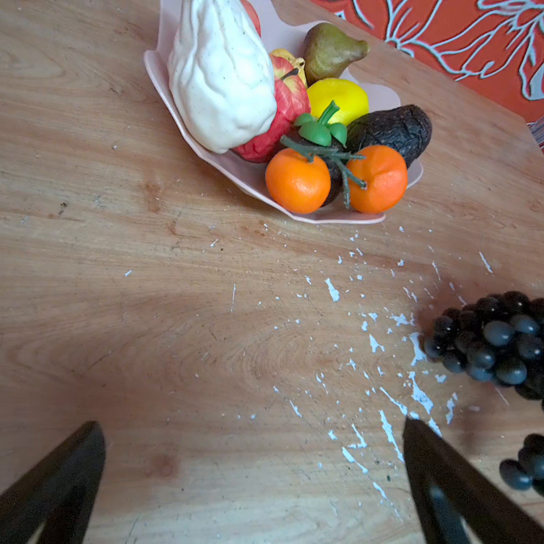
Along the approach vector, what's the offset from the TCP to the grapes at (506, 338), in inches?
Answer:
Still 5 inches.
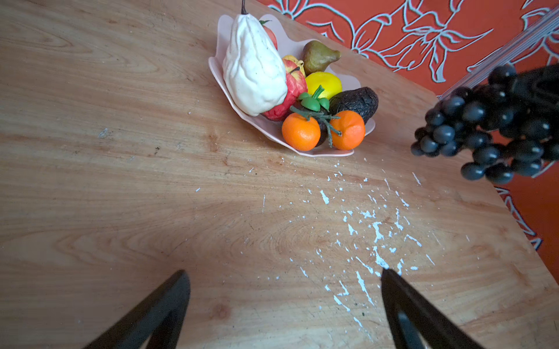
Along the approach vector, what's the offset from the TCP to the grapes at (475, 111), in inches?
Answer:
Still 6 inches.
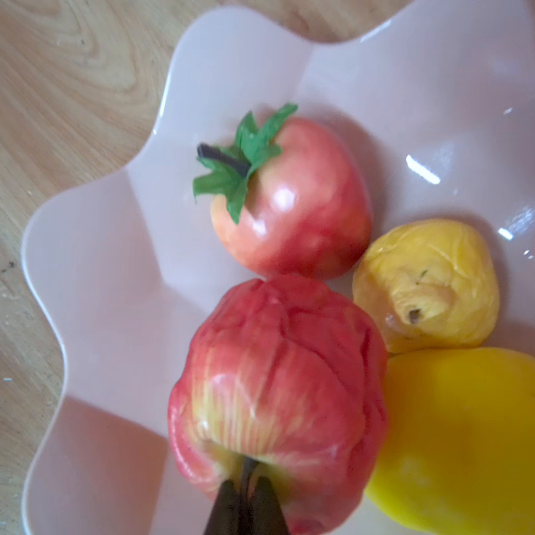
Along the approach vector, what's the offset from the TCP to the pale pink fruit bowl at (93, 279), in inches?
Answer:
Still 3 inches.
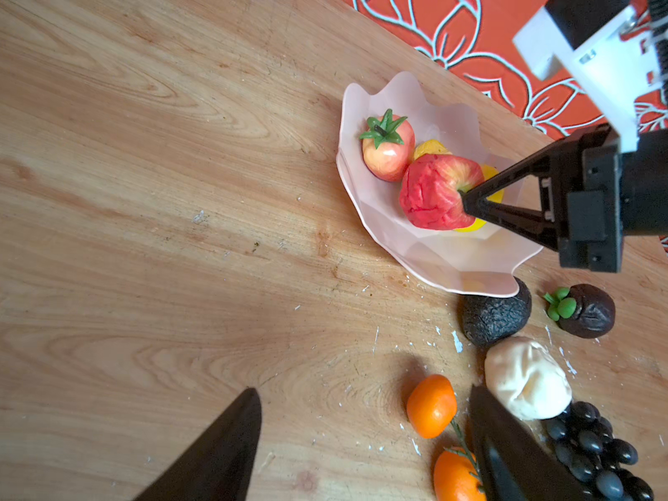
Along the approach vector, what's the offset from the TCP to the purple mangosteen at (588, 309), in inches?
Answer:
Still 8 inches.
